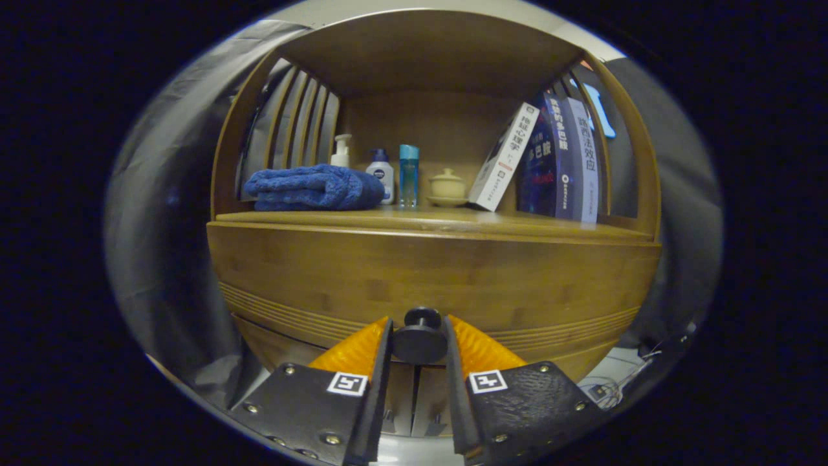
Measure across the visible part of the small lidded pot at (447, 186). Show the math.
Physical span: about 7.2 cm
Edges: (429, 187), (467, 187)
Span in the image = 467 - 429 = 38 px
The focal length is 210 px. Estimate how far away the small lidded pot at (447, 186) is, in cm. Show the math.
Distance from the camera = focal length * physical span / span in the image = 210 * 7.2 / 38 = 39.8 cm
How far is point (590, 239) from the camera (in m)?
0.139
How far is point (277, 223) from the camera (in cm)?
16.1
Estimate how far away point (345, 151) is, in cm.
41.5
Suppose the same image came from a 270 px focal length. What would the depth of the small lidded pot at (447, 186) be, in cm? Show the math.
Distance from the camera = focal length * physical span / span in the image = 270 * 7.2 / 38 = 51.2 cm
